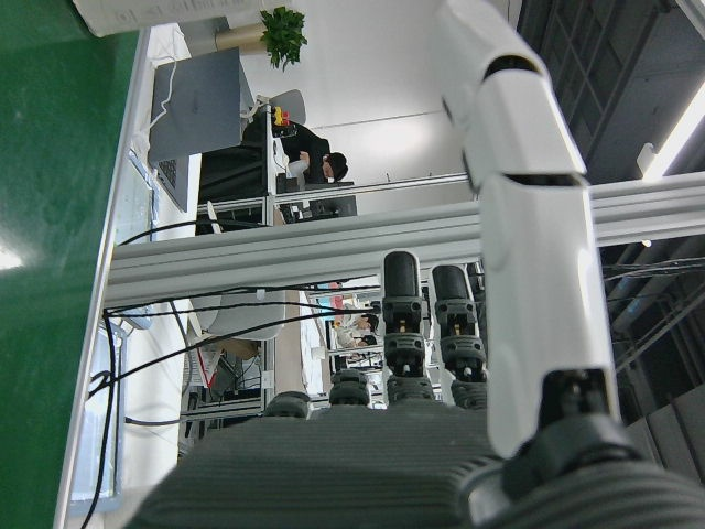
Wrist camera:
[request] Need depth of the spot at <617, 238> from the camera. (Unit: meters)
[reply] Maybe 0.524 m.
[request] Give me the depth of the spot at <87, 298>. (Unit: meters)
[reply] 0.362 m or so.
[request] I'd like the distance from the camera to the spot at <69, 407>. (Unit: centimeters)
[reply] I'd say 32.3 cm.
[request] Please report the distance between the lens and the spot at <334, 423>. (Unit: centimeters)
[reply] Maybe 12.8 cm.
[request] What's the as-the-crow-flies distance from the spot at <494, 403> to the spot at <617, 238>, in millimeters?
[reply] The distance is about 486 mm.
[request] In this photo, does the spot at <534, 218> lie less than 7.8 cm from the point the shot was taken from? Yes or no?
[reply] no
